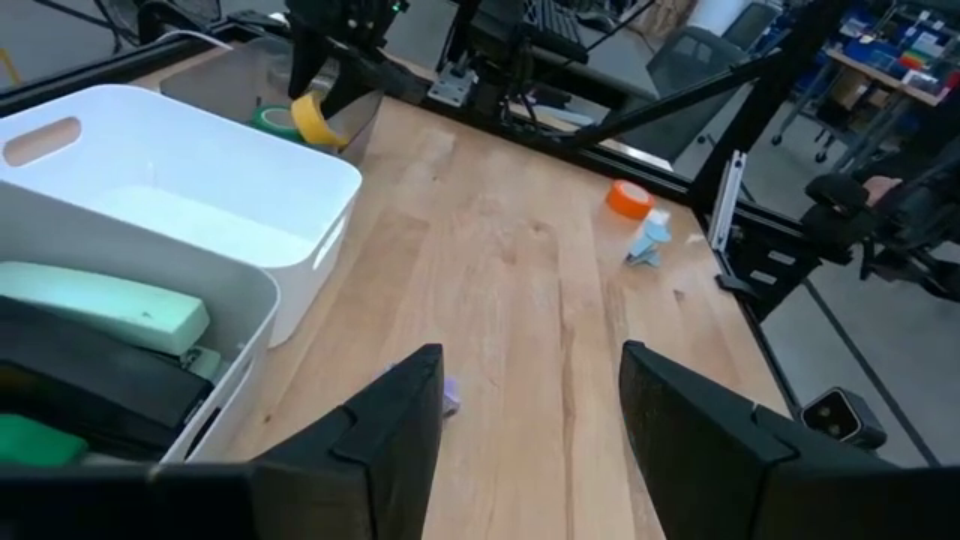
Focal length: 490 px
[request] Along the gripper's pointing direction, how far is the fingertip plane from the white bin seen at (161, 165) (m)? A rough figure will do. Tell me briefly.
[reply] Estimated 0.29 m.
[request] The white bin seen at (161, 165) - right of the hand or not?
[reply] No.
